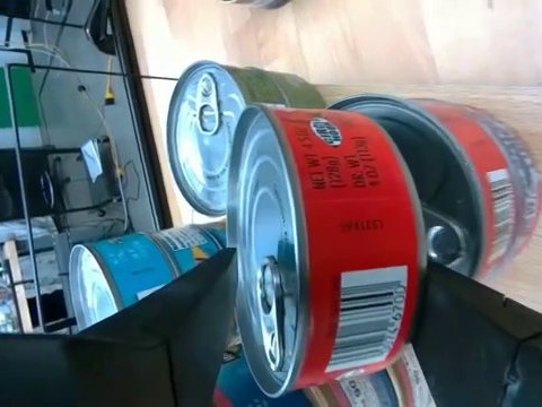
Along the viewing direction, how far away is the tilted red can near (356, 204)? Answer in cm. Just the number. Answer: 8.2
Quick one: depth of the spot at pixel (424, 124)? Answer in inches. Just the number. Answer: 4.4
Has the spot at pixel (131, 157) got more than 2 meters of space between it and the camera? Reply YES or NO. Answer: YES.
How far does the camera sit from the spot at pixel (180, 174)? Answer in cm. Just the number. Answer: 23.3
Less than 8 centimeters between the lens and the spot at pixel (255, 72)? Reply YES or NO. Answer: NO.
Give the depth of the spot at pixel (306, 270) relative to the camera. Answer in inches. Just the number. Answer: 3.1
